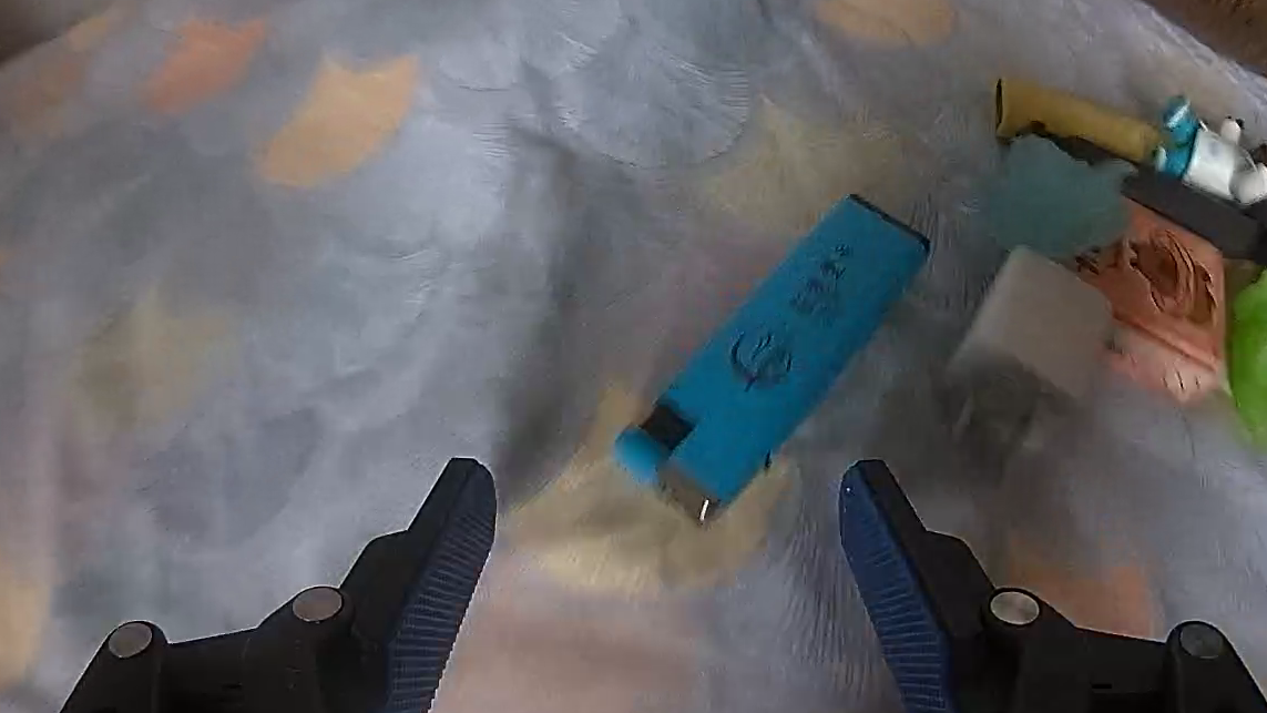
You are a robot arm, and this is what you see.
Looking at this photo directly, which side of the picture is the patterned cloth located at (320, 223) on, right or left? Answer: Left
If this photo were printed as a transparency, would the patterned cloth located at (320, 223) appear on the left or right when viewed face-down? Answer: Right
